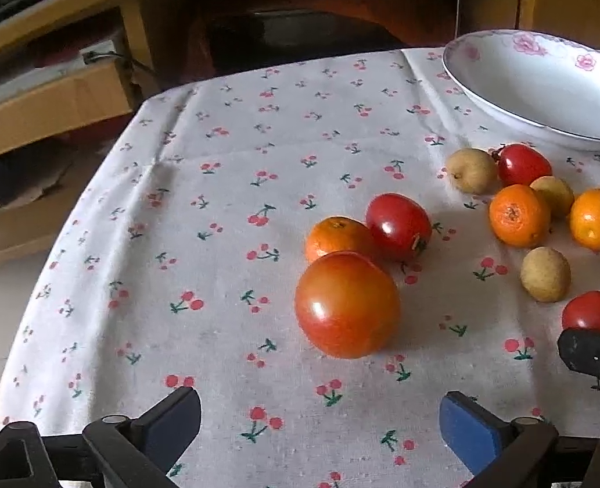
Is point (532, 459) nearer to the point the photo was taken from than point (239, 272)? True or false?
true
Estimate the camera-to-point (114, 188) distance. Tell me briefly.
Estimated at 12.1 in.
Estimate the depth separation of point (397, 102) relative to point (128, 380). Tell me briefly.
About 5.4 in further away.
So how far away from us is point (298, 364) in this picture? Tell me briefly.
Estimated at 7.3 in.
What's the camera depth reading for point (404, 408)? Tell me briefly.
6.5 in.
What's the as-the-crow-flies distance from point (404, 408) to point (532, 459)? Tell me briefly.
Roughly 3.9 in.
